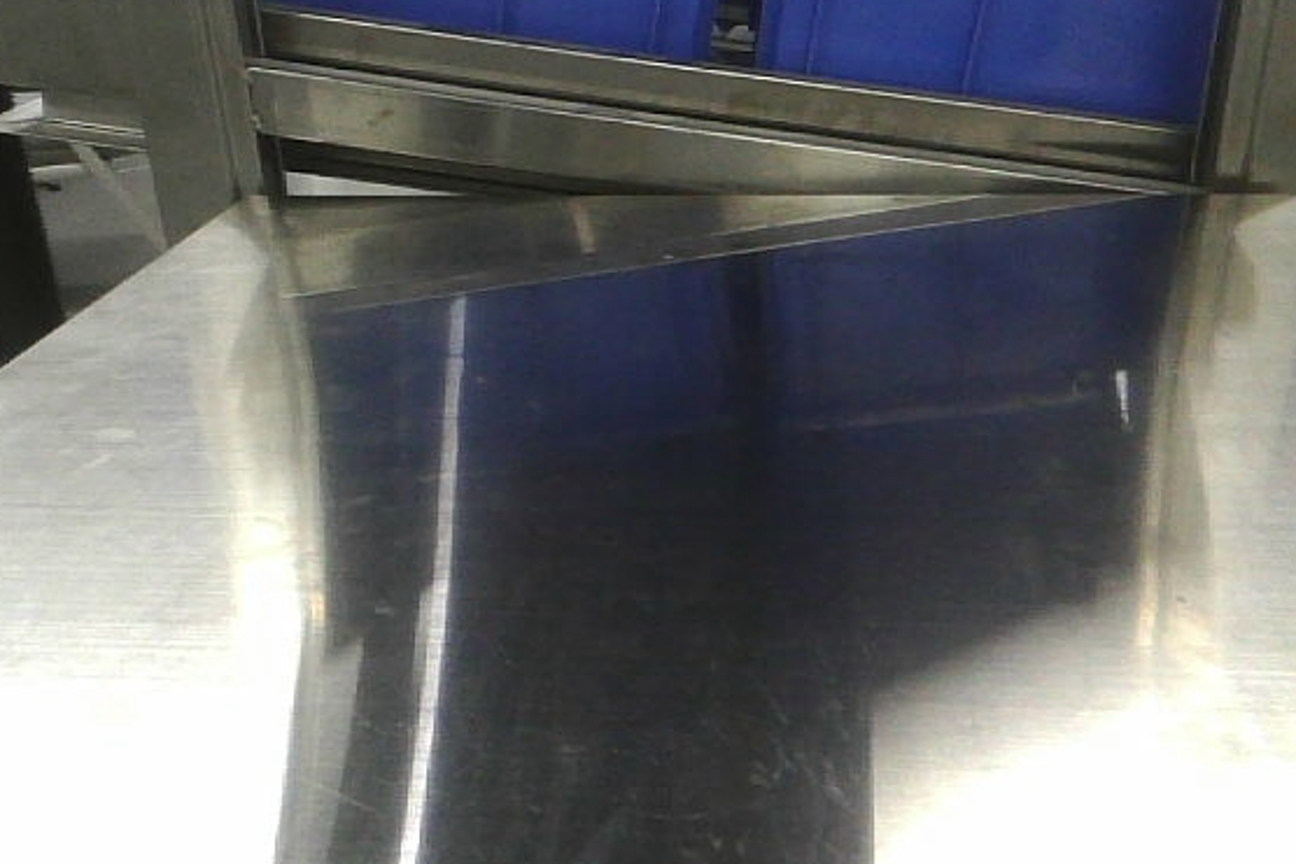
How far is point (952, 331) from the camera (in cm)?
79.5
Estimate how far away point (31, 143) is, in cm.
74.4
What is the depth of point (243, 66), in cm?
67.8
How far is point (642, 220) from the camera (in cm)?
69.9
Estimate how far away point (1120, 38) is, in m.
0.72
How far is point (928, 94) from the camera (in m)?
0.73
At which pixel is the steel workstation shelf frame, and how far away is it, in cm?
(199, 75), 67.4 cm
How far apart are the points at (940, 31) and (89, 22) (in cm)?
52.8
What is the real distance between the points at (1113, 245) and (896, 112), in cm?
18.3
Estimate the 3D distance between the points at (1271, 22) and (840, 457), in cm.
42.8
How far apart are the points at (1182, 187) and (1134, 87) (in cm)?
7.4
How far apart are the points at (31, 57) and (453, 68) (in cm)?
26.7
